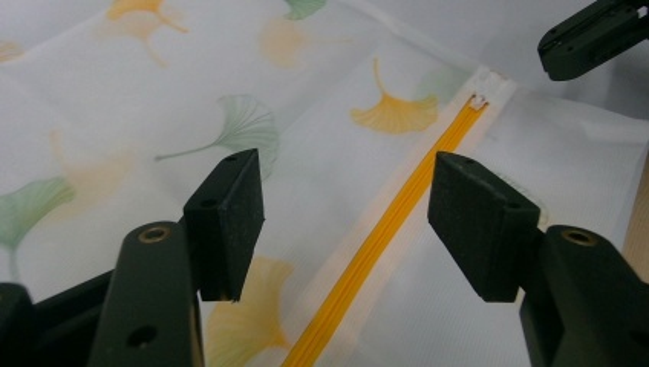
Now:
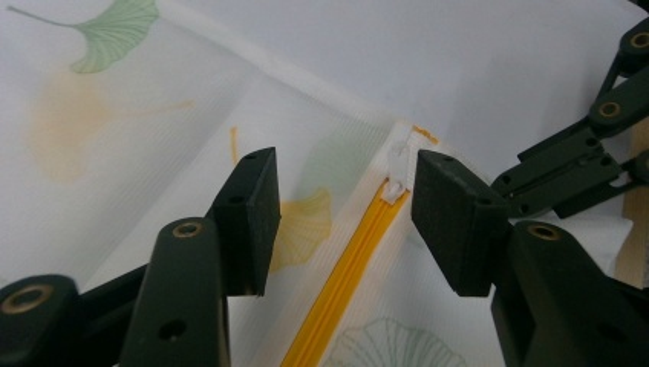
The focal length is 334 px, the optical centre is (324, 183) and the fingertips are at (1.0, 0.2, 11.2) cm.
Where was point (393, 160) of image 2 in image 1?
[478, 84]
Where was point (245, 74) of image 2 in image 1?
[381, 32]
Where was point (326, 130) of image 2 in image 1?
[432, 68]
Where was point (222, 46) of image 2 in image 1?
[367, 15]
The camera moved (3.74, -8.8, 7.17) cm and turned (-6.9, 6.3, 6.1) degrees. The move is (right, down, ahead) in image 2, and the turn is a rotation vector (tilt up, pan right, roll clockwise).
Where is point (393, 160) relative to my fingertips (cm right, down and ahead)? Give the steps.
Match in image 1: (478, 84)
Lens distortion: small
Corrected for the turn = (478, 84) rotated by (6.9, -6.3, -6.1) degrees = (428, 29)
Disparity in y = 29 - 160 = -131 px
Pixels from centre = 29 - 183 = -154 px
Depth = (focal length * move down - pixels from centre * move ahead) / disparity = (334 * (-8.8) - (-154) * 7.17) / (-131) = (-2939.2 - (-1104.18)) / (-131) = -1835.02 / (-131) = 14.0 cm
Right of the camera = (x - centre x) * depth / focal length = (393 - 324) * 14.0 / 334 = 2.9 cm
Down from the camera = (y - centre y) * depth / focal length = (160 - 183) * 14.0 / 334 = -1.0 cm
Offset = (right, down, depth) - fingertips = (2.9, -1.0, 14.0) - (1.0, 0.2, 11.2) = (1.9, -1.2, 2.8) cm
Would the fingertips close on that exact spot? no
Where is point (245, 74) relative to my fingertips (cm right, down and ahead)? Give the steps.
Match in image 1: (381, 32)
Lens distortion: small
Corrected for the turn = (381, 32) rotated by (6.9, -6.3, -6.1) degrees = (327, -21)
Disparity in y = -21 - 74 = -95 px
Pixels from centre = -21 - 183 = -204 px
Depth = (focal length * move down - pixels from centre * move ahead) / disparity = (334 * (-8.8) - (-204) * 7.17) / (-95) = (-2939.2 - (-1462.68)) / (-95) = -1476.52 / (-95) = 15.5 cm
Right of the camera = (x - centre x) * depth / focal length = (245 - 324) * 15.5 / 334 = -3.7 cm
Down from the camera = (y - centre y) * depth / focal length = (74 - 183) * 15.5 / 334 = -5.1 cm
Offset = (right, down, depth) - fingertips = (-3.7, -5.1, 15.5) - (1.0, 0.2, 11.2) = (-4.7, -5.3, 4.3) cm
Would the fingertips close on that exact spot? no
